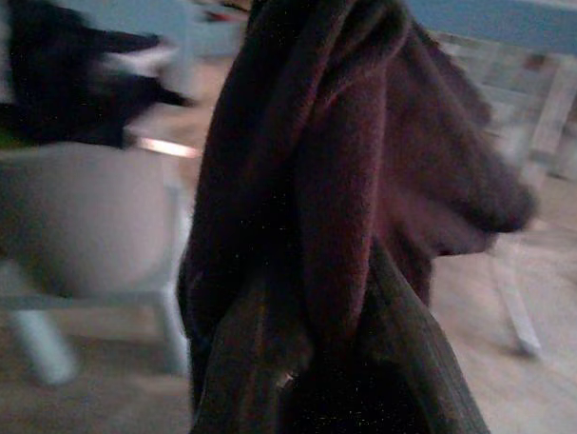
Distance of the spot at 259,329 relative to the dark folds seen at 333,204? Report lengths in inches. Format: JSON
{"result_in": 0.9}
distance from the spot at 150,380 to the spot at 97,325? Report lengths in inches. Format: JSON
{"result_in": 7.4}
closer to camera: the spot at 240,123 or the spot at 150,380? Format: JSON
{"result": "spot at 240,123"}
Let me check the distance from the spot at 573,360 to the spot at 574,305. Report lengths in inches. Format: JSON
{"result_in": 7.4}
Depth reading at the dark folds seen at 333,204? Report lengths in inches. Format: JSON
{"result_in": 2.5}
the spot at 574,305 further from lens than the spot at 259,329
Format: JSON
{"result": true}
